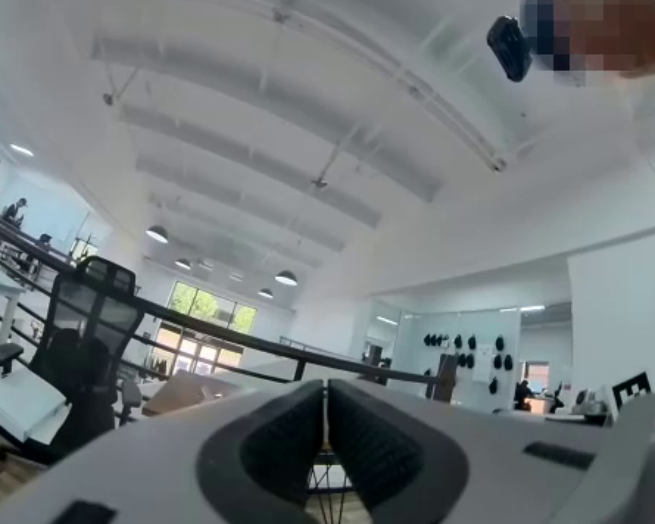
Tell me the distance from the viewpoint to the dark railing at (x=237, y=342). Give it in meters.
=> 1.31
Tell me the distance from the viewpoint to the surface at (x=383, y=159). Give it in meters.
=> 3.04
Work out how far the surface at (x=370, y=171) is from the camera's viewpoint. Give it in meters.
=> 3.09
In terms of distance to the camera, which is greater: the surface at (x=202, y=153) or the surface at (x=167, y=181)?
=> surface at (x=167, y=181)
distance from the dark railing at (x=237, y=342) to the surface at (x=202, y=153), in meters?
=> 4.10
How far away from the viewer does the surface at (x=458, y=150) sit, in meters?
=> 2.50
between the surface at (x=511, y=192) and the surface at (x=434, y=234) which is further from camera
=> surface at (x=434, y=234)
